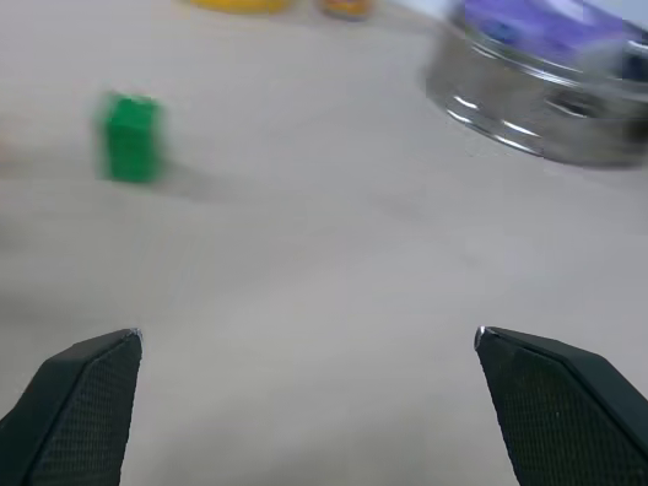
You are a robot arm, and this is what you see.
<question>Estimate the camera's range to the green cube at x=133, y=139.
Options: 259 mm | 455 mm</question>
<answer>259 mm</answer>
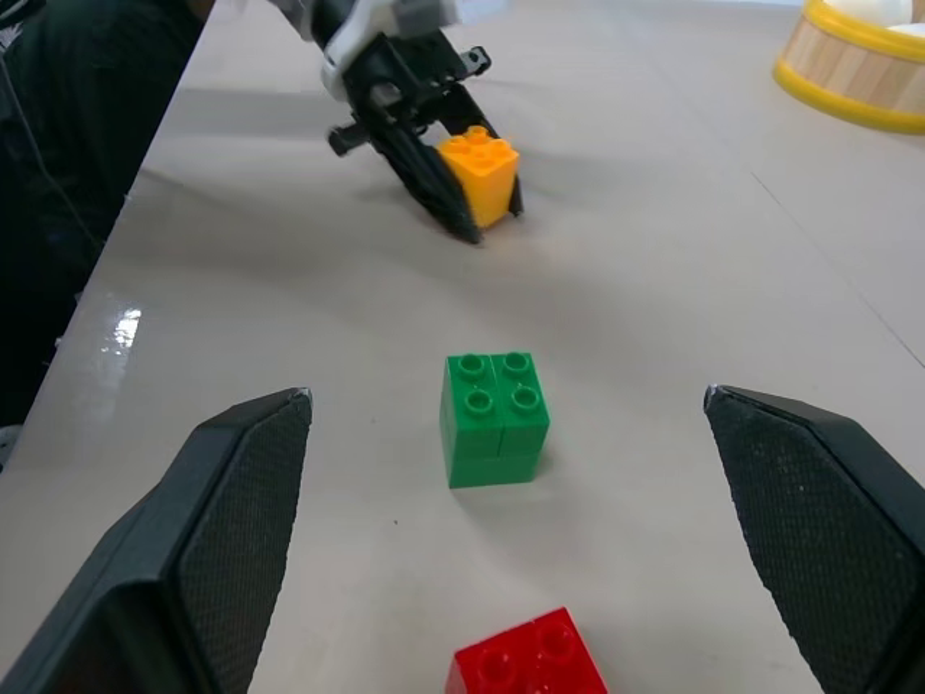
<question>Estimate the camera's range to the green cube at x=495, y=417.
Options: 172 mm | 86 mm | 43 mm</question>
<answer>172 mm</answer>
